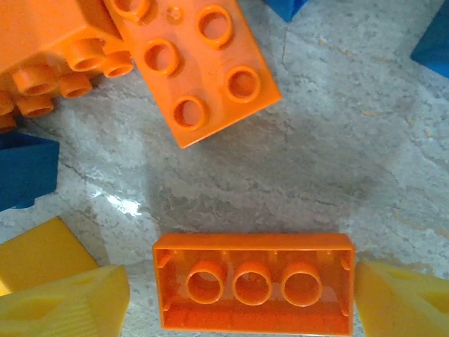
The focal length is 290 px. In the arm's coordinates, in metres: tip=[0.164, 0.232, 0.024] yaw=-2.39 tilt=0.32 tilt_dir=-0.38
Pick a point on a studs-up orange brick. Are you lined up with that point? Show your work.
Studs-up orange brick: pixel (196, 69)
Going straight down, the gripper lands at: (240, 277)
Offset right in the picture ~ -0.010 m
Offset up in the picture ~ 0.063 m
Picture right, in the arm's axes = (cos(yaw), sin(yaw)) = (cos(-2.39), sin(-2.39)) = (-0.731, -0.683)
Picture up, in the arm's axes = (-sin(yaw), cos(yaw)) = (0.683, -0.731)
Move = offset right * picture right + offset up * picture up = -0.010 * (-0.731, -0.683) + 0.063 * (0.683, -0.731) = (0.050, -0.039) m
Target = tip + move = (0.164, 0.232) + (0.050, -0.039) = (0.214, 0.193) m
Distance to move = sqrt(0.050**2 + (-0.039)**2) = 0.063 m
Lined up (within 0.02 m)? 0.063 >= 0.02, so no
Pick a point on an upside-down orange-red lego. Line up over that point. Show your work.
Upside-down orange-red lego: pixel (253, 282)
Going straight down, the gripper lands at: (240, 277)
Offset right in the picture ~ 0.004 m
Offset up in the picture ~ -0.005 m
Picture right, in the arm's axes = (cos(yaw), sin(yaw)) = (cos(-2.39), sin(-2.39)) = (-0.731, -0.683)
Picture up, in the arm's axes = (-sin(yaw), cos(yaw)) = (0.683, -0.731)
Move = offset right * picture right + offset up * picture up = 0.004 * (-0.731, -0.683) + (-0.005) * (0.683, -0.731) = (-0.006, 0.001) m
Target = tip + move = (0.164, 0.232) + (-0.006, 0.001) = (0.158, 0.233) m
Distance to move = sqrt((-0.006)**2 + 0.001**2) = 0.006 m
Lined up already (within 0.02 m)? 0.006 < 0.02, so yes
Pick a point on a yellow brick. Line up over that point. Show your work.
Yellow brick: pixel (39, 252)
Going straight down, the gripper lands at: (240, 277)
Offset right in the picture ~ -0.069 m
Offset up in the picture ~ 0.007 m
Picture right, in the arm's axes = (cos(yaw), sin(yaw)) = (cos(-2.39), sin(-2.39)) = (-0.731, -0.683)
Picture up, in the arm's axes = (-sin(yaw), cos(yaw)) = (0.683, -0.731)
Move = offset right * picture right + offset up * picture up = -0.069 * (-0.731, -0.683) + 0.007 * (0.683, -0.731) = (0.055, 0.042) m
Target = tip + move = (0.164, 0.232) + (0.055, 0.042) = (0.219, 0.274) m
Distance to move = sqrt(0.055**2 + 0.042**2) = 0.069 m
Lined up already (within 0.02 m)? 0.069 >= 0.02, so no
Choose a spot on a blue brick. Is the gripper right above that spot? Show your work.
Blue brick: pixel (24, 171)
Going straight down, the gripper lands at: (240, 277)
Offset right in the picture ~ -0.070 m
Offset up in the picture ~ 0.035 m
Picture right, in the arm's axes = (cos(yaw), sin(yaw)) = (cos(-2.39), sin(-2.39)) = (-0.731, -0.683)
Picture up, in the arm's axes = (-sin(yaw), cos(yaw)) = (0.683, -0.731)
Move = offset right * picture right + offset up * picture up = -0.070 * (-0.731, -0.683) + 0.035 * (0.683, -0.731) = (0.075, 0.022) m
Target = tip + move = (0.164, 0.232) + (0.075, 0.022) = (0.239, 0.254) m
Distance to move = sqrt(0.075**2 + 0.022**2) = 0.078 m
Lined up (within 0.02 m)? 0.078 >= 0.02, so no
